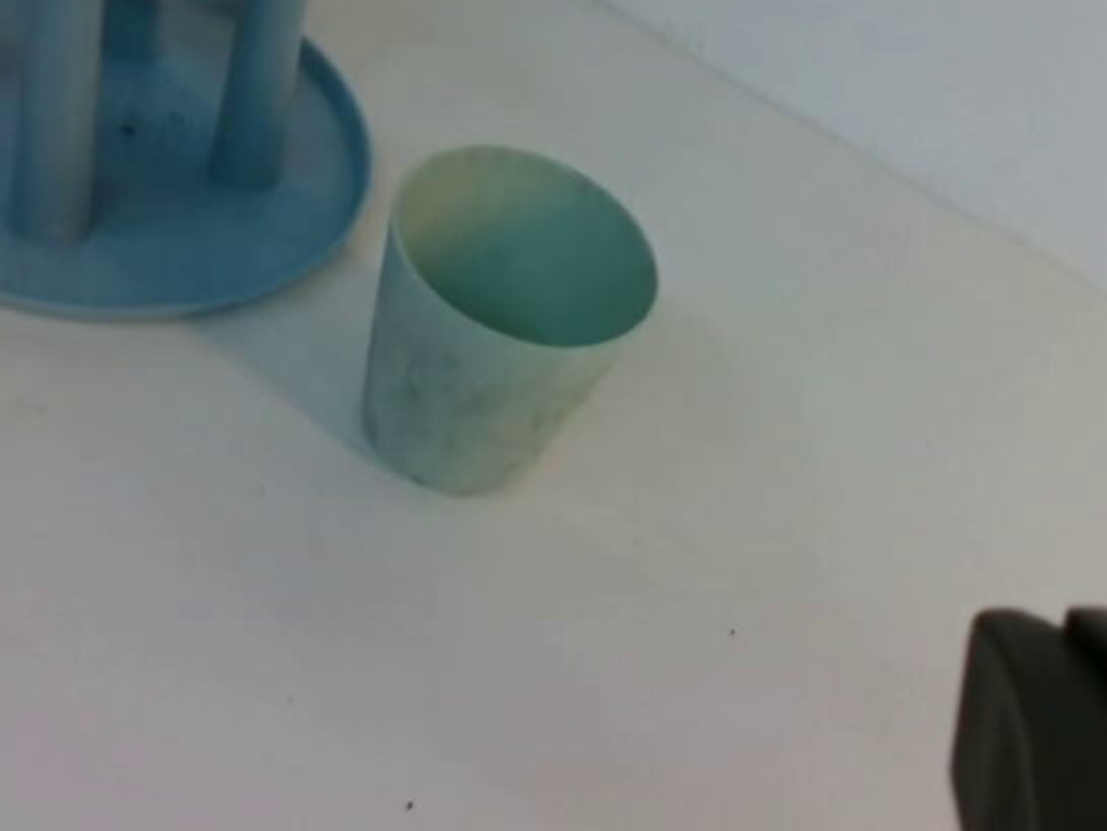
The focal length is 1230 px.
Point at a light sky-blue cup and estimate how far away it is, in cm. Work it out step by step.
Pixel: (521, 273)
Edge pixels: (375, 449), (581, 175)
Span in pixels = √((581 − 375)² + (449 − 175)²) = 343 px
Real span ≈ 10.6 cm
Distance = focal length × real span / span in pixels = 1230 × 10.6 / 343 = 38.0 cm
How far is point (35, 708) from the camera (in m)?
0.303
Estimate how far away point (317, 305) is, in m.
0.417
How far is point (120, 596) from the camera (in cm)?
32.9
